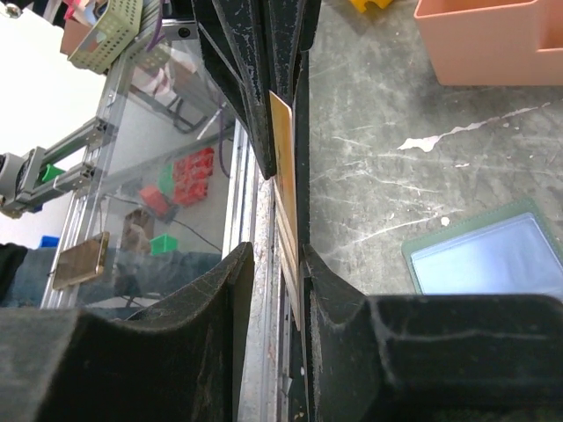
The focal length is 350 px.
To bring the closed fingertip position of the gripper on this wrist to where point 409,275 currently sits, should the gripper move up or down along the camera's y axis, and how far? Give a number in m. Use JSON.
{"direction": "down", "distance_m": 0.041}

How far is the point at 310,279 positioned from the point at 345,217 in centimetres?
25.5

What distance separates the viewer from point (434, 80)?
1.133ft

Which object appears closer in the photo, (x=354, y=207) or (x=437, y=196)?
(x=437, y=196)

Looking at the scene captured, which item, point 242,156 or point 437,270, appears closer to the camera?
point 437,270

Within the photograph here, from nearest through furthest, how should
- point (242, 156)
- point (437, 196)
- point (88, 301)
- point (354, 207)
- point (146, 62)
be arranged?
point (437, 196), point (354, 207), point (242, 156), point (88, 301), point (146, 62)

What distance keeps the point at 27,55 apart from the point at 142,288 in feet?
6.638

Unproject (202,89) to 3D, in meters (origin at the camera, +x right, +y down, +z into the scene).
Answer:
(-0.150, -0.210, 0.607)

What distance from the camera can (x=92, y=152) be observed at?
2.551 feet

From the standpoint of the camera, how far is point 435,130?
1.070 feet

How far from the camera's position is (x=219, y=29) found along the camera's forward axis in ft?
0.497

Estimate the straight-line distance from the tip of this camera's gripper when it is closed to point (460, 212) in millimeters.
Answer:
203

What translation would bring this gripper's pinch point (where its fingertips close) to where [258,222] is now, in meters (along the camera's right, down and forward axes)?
(-0.033, 0.000, 0.264)

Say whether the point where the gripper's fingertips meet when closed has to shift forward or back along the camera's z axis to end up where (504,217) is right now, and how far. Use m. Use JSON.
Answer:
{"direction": "forward", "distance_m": 0.114}

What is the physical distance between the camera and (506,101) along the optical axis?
0.298 m

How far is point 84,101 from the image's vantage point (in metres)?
2.023

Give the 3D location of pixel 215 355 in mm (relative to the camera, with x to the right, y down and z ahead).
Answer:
(-16, 33, 78)

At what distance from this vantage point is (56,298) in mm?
643

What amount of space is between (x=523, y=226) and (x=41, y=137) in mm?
2242

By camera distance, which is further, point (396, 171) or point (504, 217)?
point (396, 171)

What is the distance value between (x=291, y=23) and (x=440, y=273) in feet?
0.735

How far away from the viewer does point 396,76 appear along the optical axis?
374 mm

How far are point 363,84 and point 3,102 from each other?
82.80 inches

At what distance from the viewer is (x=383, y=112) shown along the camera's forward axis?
0.367m

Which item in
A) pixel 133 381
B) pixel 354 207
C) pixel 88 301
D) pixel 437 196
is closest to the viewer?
pixel 133 381

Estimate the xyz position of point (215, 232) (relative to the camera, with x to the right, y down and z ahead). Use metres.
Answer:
(-0.095, 0.032, 0.457)

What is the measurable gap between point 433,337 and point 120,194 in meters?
0.699
